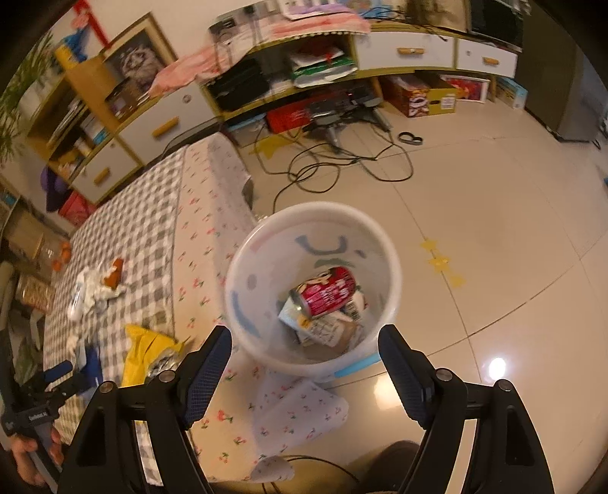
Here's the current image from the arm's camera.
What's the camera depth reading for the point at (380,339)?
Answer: ~10.5 cm
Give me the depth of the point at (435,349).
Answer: ~42.4 cm
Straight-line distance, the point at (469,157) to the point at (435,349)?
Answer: ~65.0 cm
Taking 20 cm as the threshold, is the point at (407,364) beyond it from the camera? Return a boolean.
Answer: false
